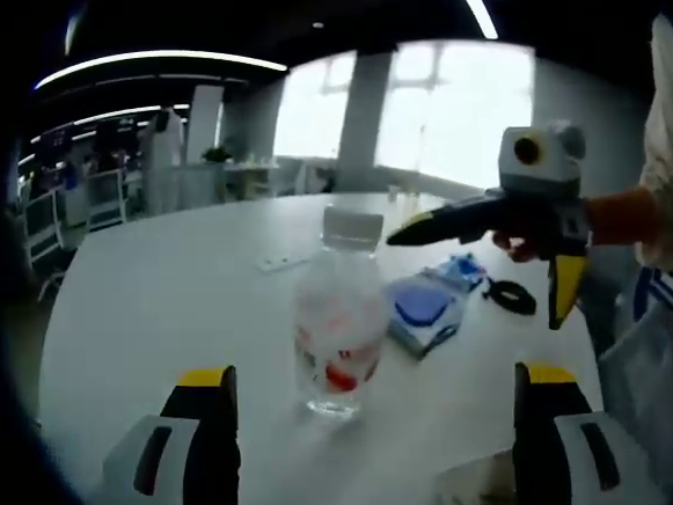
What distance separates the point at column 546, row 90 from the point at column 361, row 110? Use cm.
Roughly 226.7 centimeters.

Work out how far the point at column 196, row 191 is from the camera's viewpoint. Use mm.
The point at column 196, row 191 sits about 1073 millimeters away.

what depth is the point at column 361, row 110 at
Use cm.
Close to 286.4 centimeters.

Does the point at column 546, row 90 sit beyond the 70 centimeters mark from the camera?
yes

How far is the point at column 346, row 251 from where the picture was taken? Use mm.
The depth is 124 millimeters.

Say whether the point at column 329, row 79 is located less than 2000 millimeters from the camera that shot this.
no

